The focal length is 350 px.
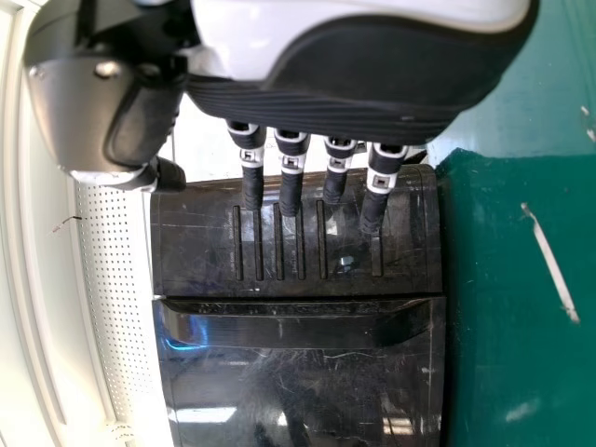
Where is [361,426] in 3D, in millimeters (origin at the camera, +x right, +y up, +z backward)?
(30, -168, -251)

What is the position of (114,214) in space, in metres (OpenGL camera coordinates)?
(-0.420, 0.007, -0.625)

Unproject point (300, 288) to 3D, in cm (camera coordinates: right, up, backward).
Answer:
(-1.9, -5.7, -27.9)

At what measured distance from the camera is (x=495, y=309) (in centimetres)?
18.5

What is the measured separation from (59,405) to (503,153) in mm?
805

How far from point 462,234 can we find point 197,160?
53.3cm

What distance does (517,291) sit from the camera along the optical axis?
0.16 meters

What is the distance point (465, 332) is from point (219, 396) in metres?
0.20

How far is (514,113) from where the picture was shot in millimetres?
145

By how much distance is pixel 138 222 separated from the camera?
0.62 meters

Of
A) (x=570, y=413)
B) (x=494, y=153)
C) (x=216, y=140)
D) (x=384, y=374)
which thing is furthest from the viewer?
(x=216, y=140)

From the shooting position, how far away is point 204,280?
286 millimetres

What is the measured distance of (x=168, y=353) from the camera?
0.26 metres

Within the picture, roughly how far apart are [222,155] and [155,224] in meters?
0.37

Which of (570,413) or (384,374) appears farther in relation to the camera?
(384,374)

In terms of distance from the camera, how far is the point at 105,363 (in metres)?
0.64

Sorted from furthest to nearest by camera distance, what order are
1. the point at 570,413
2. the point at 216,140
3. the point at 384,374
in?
the point at 216,140, the point at 384,374, the point at 570,413

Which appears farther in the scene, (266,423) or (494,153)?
(266,423)

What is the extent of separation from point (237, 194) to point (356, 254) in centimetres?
11.0

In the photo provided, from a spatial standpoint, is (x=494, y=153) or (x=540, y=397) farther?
(x=494, y=153)

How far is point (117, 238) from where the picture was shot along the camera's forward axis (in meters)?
0.63

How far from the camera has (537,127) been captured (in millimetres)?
126

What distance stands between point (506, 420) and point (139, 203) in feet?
2.18
